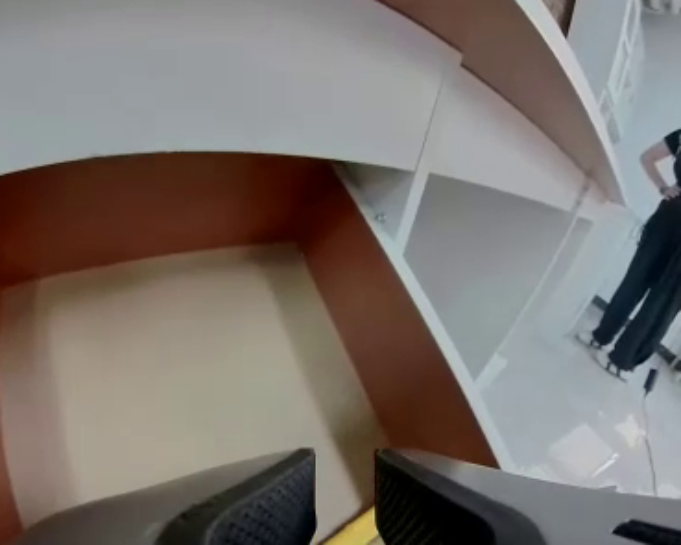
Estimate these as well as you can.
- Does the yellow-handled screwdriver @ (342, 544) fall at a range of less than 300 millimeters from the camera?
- yes
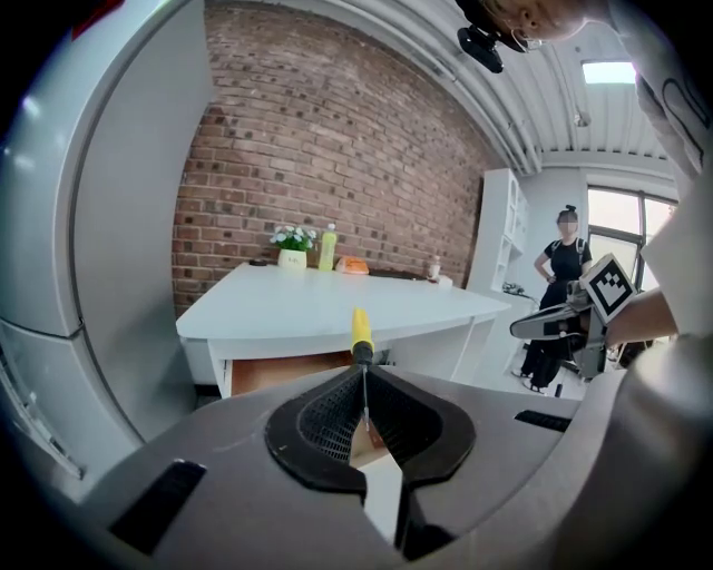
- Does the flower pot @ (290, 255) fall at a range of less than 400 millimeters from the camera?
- no
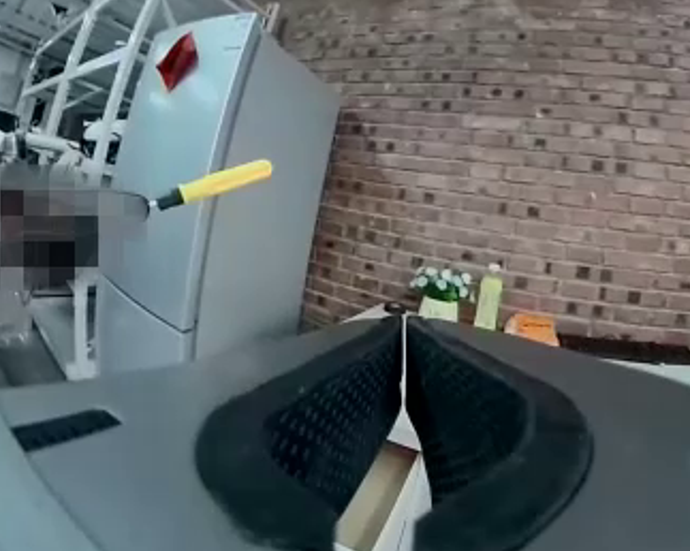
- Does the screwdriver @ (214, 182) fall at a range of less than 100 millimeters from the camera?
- no
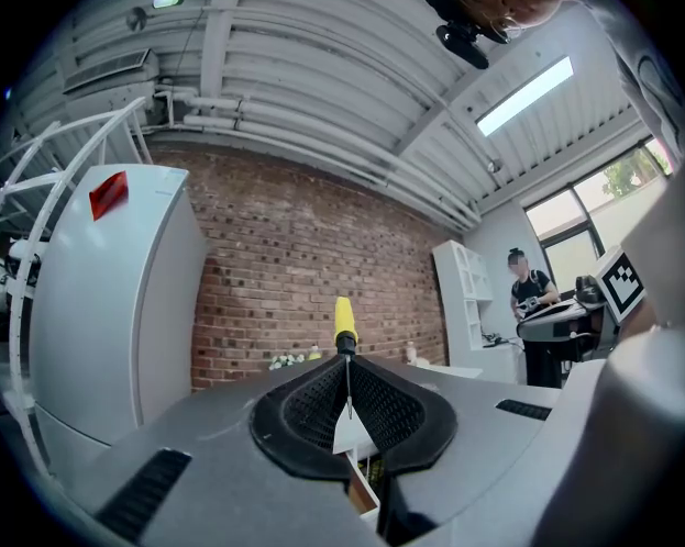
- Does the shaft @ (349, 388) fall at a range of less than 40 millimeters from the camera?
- no
